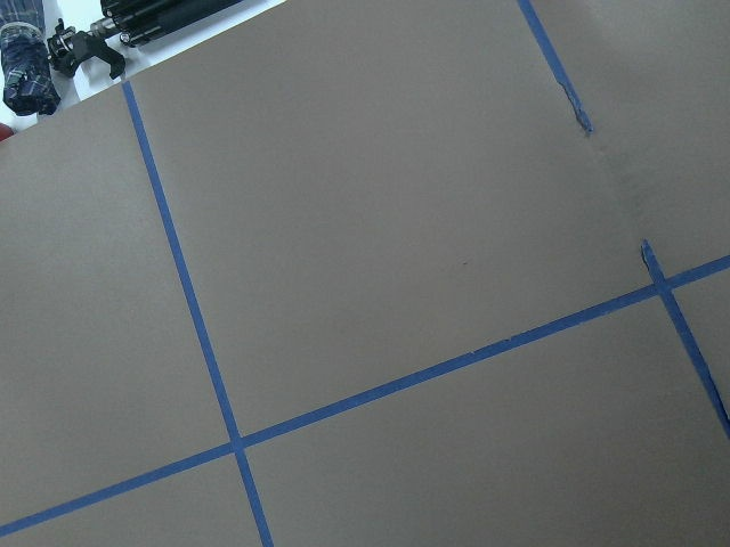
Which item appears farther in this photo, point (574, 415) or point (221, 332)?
point (221, 332)

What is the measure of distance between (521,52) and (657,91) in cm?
12.3

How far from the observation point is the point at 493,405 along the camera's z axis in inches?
18.10

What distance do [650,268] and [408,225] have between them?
21.0 centimetres

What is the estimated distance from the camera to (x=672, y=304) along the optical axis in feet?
1.449

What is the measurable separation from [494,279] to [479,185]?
0.088 m

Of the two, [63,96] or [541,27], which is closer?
[541,27]

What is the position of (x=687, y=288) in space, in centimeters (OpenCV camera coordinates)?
(26.8, 1.0, 44.1)

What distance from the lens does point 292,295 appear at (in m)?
0.507

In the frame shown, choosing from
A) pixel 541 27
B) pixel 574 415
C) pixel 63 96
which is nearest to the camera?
pixel 574 415

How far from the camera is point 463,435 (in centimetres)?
46.2

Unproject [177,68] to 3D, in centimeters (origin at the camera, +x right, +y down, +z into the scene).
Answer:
(-20.0, -22.0, 56.2)

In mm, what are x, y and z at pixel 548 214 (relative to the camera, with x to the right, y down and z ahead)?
(162, -55, 470)

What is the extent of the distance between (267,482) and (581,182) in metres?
0.392

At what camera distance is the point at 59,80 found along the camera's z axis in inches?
26.84

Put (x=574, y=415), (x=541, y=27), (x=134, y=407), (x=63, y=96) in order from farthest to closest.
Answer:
(x=63, y=96)
(x=134, y=407)
(x=541, y=27)
(x=574, y=415)

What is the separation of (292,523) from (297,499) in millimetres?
21

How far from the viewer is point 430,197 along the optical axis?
49.3 cm

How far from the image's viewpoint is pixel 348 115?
1.700 feet

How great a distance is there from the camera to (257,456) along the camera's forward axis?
49.5 centimetres

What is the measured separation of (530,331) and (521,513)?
153mm

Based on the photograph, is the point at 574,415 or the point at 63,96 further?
the point at 63,96

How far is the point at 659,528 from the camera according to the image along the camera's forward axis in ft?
1.390
